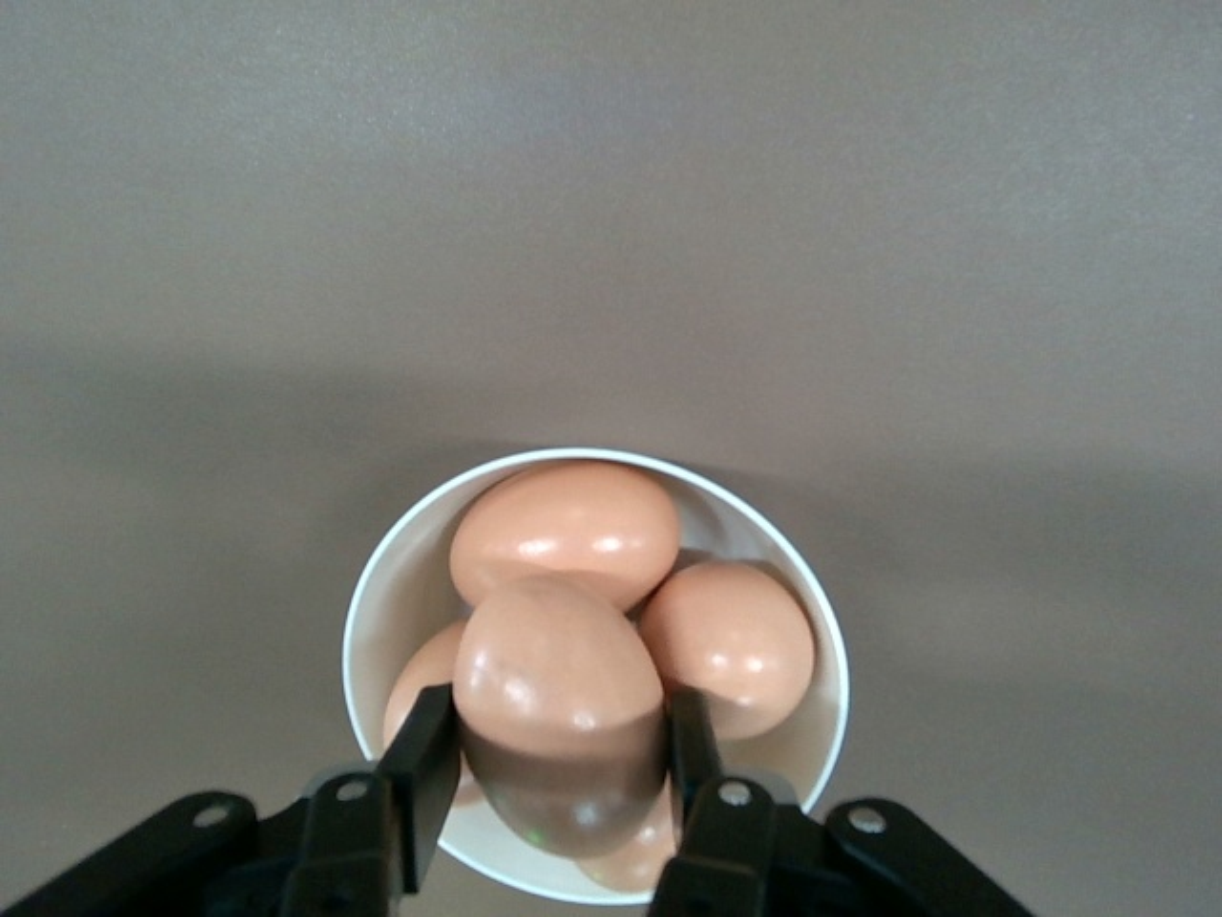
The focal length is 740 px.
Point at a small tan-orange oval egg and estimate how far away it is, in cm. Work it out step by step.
Position in the image: (558, 688)
Opposite edges: (551, 575), (568, 855)
Apparent size = sqrt((568 - 551)**2 + (855 - 575)**2) = 281 px
Actual size ~ 5.7 cm
Depth = focal length * actual size / apparent size = 740 * 5.7 / 281 = 15.0 cm
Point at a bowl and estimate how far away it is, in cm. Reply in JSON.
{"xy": [405, 600], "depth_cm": 19.1}
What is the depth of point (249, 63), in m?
0.186
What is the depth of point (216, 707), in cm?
23.7
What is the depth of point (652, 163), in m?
0.183
